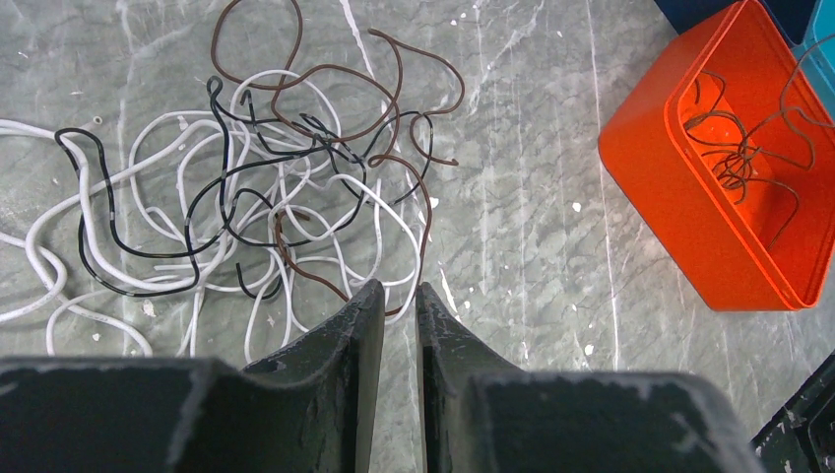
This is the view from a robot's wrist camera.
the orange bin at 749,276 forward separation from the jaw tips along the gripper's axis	0.086 metres
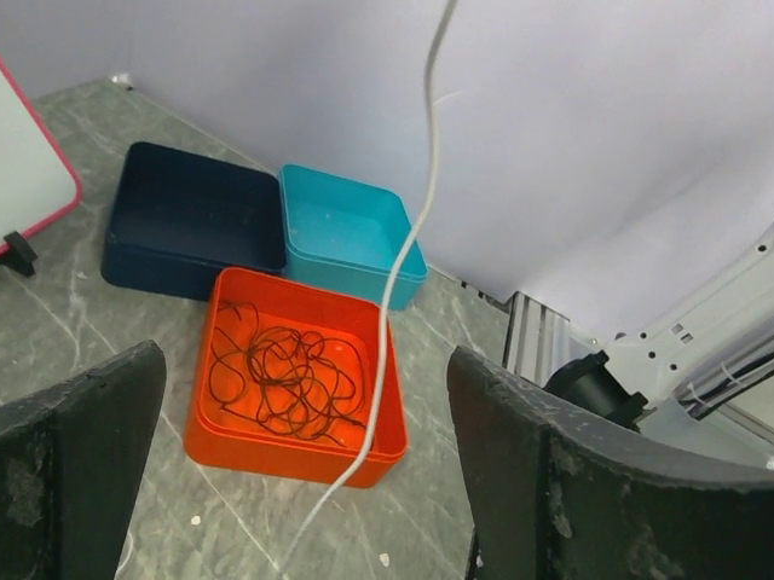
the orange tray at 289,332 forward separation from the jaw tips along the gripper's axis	0.239 metres
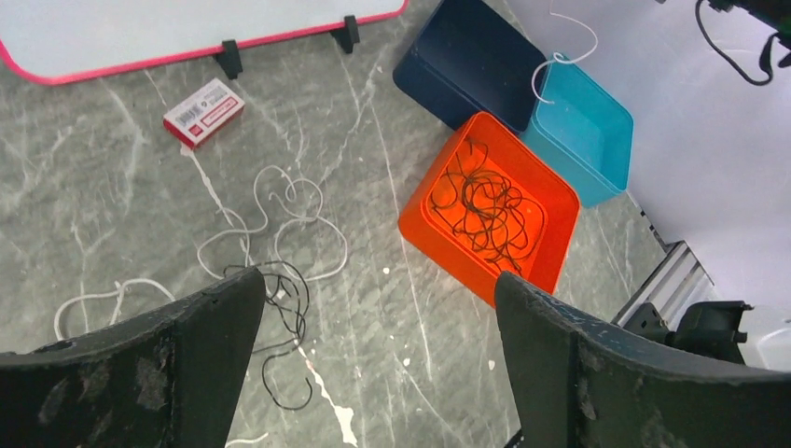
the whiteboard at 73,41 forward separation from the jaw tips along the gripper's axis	0.244 metres
